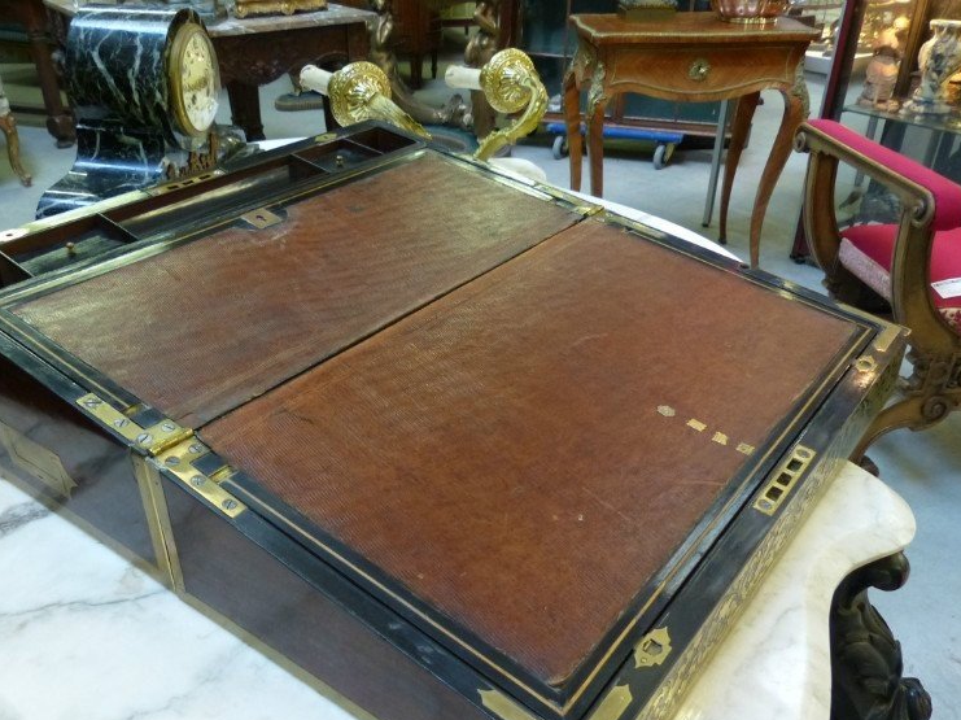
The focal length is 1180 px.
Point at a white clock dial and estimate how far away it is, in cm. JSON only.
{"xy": [195, 81], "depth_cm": 117.4}
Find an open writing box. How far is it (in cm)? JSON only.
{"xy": [415, 436], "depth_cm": 68.8}
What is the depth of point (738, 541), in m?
0.648
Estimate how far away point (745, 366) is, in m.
0.784
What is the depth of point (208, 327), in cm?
75.5
